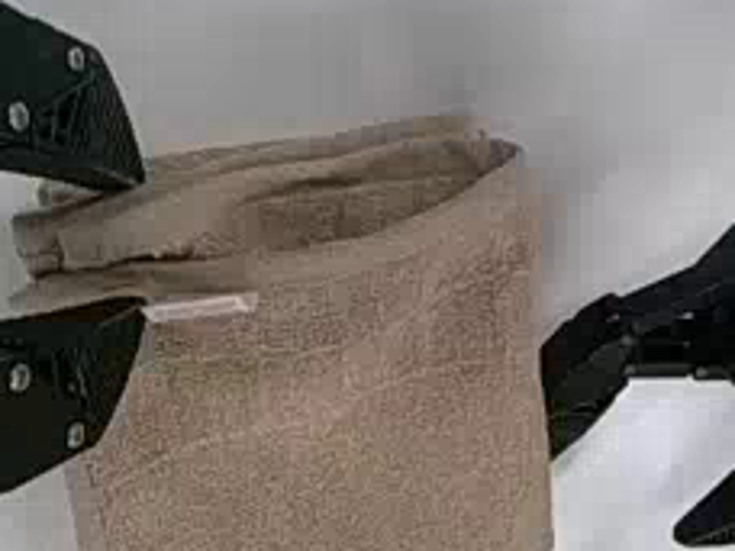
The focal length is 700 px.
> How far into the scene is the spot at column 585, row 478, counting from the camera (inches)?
approx. 14.9 inches
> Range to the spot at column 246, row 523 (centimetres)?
approx. 24.1 centimetres
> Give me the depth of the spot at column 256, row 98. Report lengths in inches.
approx. 10.1 inches
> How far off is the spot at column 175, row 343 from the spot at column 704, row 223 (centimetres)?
approx. 31.1 centimetres
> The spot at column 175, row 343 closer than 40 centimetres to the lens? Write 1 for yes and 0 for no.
1
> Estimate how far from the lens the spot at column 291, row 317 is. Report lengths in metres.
approx. 0.217 metres
